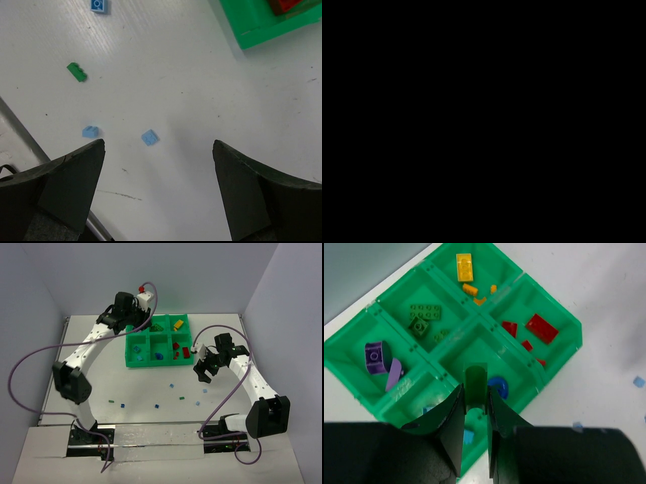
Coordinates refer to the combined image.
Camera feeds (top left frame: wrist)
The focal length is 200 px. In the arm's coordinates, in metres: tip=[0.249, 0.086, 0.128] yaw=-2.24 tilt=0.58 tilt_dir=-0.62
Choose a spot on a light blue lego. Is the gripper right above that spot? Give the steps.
Light blue lego: at (150, 136)
Going straight down, the gripper lands at: (164, 107)
Gap right in the image ≈ -0.019 m
Gap up in the image ≈ -0.039 m
Image right, in the arm's axes = (cos(yaw), sin(yaw)) = (cos(-2.24), sin(-2.24)) = (-0.620, -0.784)
Image up, in the arm's axes = (-sin(yaw), cos(yaw)) = (0.784, -0.620)
Move = gap right × image right + gap up × image up = -0.019 × (-0.620, -0.784) + (-0.039) × (0.784, -0.620) = (-0.019, 0.039) m
Goal = tip + move = (0.249, 0.086) + (-0.019, 0.039) = (0.230, 0.125) m
Distance to move = √((-0.019)² + 0.039²) = 0.043 m
Lined up (within 0.02 m)? 0.043 ≥ 0.02, so no
